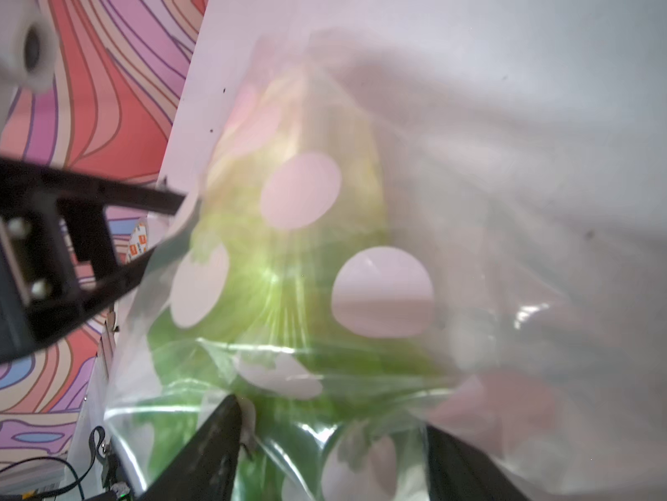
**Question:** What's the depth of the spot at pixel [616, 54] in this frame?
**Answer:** The distance from the camera to the spot at pixel [616, 54] is 95mm.

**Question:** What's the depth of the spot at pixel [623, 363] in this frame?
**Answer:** The distance from the camera to the spot at pixel [623, 363] is 87mm.

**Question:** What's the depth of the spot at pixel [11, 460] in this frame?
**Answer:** The distance from the camera to the spot at pixel [11, 460] is 460mm.

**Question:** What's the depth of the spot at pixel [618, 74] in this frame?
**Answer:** The distance from the camera to the spot at pixel [618, 74] is 94mm.

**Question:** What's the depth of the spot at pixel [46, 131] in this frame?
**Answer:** The distance from the camera to the spot at pixel [46, 131] is 366mm.

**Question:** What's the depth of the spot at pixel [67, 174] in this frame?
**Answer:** The distance from the camera to the spot at pixel [67, 174] is 110mm.

